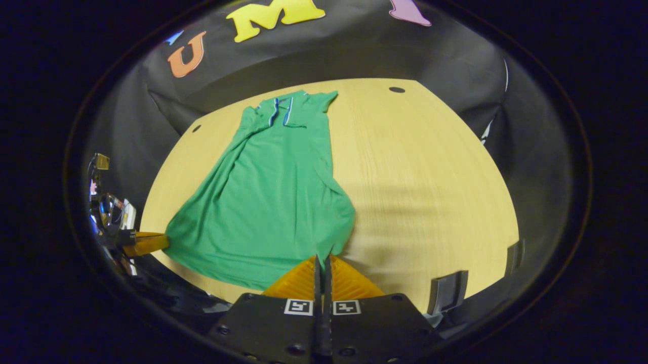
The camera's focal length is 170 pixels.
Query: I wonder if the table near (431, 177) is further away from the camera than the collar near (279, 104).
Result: no
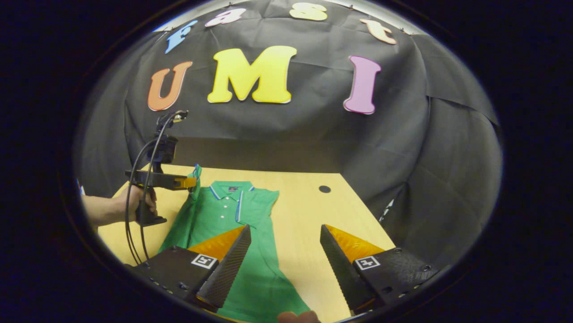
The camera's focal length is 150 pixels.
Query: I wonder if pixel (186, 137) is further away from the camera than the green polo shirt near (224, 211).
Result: yes
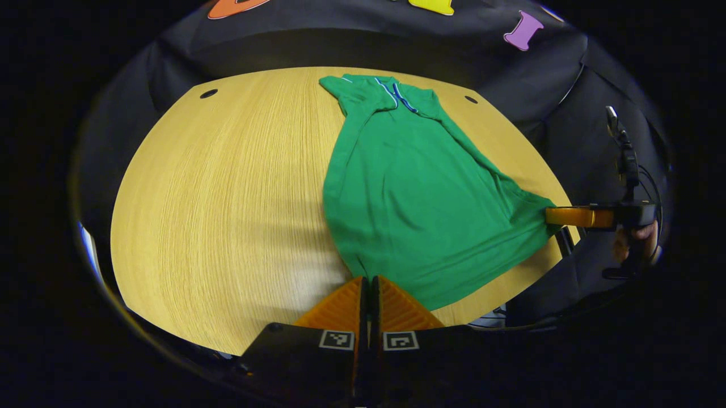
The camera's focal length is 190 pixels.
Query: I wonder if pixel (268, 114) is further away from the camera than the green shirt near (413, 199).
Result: yes
